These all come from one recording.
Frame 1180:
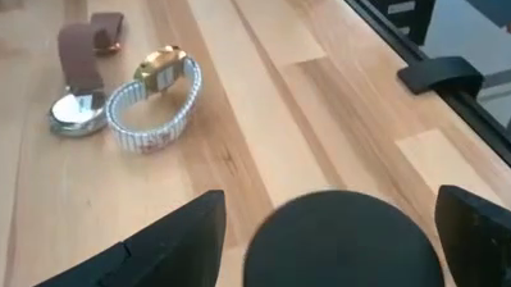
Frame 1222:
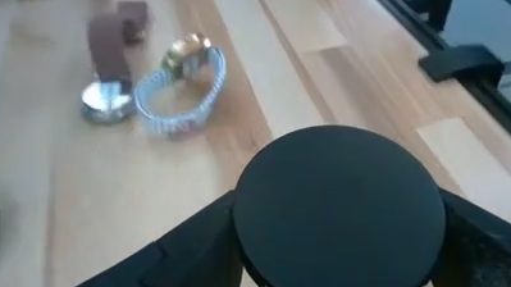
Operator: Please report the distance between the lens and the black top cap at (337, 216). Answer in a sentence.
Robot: From where the picture was taken, the black top cap at (337, 216) is about 85 mm away.
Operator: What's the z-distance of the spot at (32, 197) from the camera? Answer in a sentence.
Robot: Seen from the camera, the spot at (32, 197) lies at a depth of 249 mm.
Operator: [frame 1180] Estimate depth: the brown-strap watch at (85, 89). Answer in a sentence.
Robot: The range from the camera to the brown-strap watch at (85, 89) is 289 mm.
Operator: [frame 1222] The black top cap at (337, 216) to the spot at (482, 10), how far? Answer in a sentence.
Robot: The black top cap at (337, 216) and the spot at (482, 10) sit about 2062 mm from each other.
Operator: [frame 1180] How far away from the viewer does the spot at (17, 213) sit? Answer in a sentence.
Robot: Looking through the camera, the spot at (17, 213) is about 238 mm away.
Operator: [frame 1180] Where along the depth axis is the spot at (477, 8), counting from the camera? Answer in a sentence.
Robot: The spot at (477, 8) has a depth from the camera of 1914 mm.
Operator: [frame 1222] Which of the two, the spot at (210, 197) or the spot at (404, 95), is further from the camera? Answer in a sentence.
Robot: Between the spot at (210, 197) and the spot at (404, 95), the greater distance from the camera belongs to the spot at (404, 95).
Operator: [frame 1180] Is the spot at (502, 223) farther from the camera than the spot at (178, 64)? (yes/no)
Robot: No.
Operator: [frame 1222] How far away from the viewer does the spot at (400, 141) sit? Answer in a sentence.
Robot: Looking through the camera, the spot at (400, 141) is about 251 mm away.
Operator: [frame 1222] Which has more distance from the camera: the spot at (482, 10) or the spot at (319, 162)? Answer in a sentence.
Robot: Of the spot at (319, 162) and the spot at (482, 10), the one with the larger depth is the spot at (482, 10).
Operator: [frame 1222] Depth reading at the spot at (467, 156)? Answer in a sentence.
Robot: The distance between the lens and the spot at (467, 156) is 238 mm.
